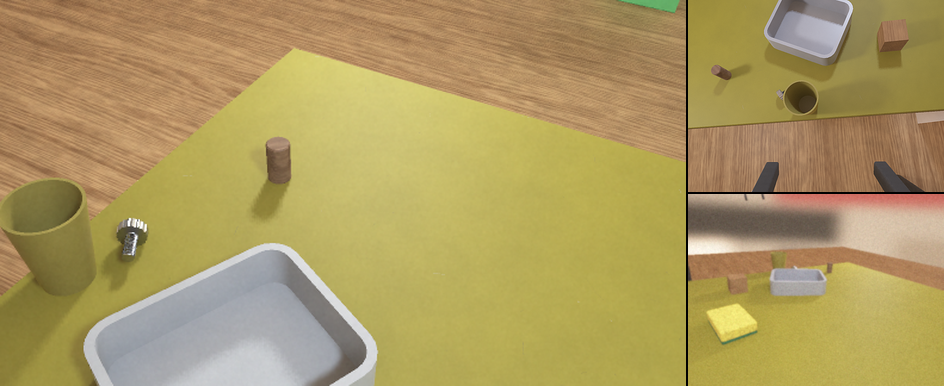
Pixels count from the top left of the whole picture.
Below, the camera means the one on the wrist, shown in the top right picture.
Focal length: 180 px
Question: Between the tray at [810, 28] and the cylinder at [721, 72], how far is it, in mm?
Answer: Roughly 249 mm.

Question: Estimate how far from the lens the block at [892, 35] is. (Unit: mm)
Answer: Roughly 385 mm.

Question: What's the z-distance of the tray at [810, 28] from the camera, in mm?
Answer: Roughly 466 mm.

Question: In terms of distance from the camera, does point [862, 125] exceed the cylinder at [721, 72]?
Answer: Yes.

